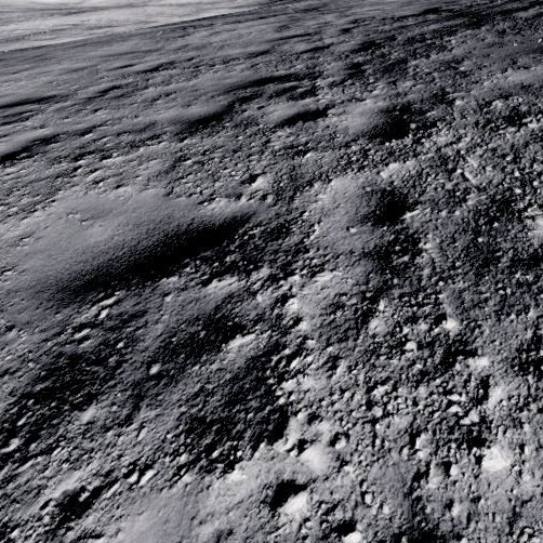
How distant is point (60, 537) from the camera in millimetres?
1145

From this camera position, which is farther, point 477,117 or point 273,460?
point 477,117

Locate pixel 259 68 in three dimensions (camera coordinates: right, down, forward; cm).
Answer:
(-20, -353, 595)

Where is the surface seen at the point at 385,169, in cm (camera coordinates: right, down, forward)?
(88, -78, 257)

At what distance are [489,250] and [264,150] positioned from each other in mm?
2080

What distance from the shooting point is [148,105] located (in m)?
4.94

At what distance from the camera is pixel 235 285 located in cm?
187

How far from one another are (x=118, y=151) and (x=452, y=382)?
3637 millimetres

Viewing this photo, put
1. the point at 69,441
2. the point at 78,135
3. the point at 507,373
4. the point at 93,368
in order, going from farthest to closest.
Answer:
the point at 78,135 > the point at 93,368 > the point at 69,441 > the point at 507,373

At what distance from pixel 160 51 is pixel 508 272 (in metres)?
9.75

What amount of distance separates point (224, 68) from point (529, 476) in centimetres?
699

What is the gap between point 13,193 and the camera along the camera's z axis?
3.18 meters

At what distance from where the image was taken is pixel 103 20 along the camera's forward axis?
5533 centimetres

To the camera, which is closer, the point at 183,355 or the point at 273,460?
the point at 273,460

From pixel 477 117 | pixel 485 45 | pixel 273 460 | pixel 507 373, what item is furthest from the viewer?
pixel 485 45

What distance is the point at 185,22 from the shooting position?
1413cm

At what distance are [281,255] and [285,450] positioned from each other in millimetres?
1056

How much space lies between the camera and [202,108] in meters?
4.46

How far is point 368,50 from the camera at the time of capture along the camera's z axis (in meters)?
6.03

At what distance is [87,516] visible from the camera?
46.2 inches

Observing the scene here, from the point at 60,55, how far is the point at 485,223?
11551mm

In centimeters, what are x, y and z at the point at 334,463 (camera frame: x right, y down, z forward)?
(21, 64, 116)

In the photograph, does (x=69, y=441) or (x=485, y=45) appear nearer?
(x=69, y=441)
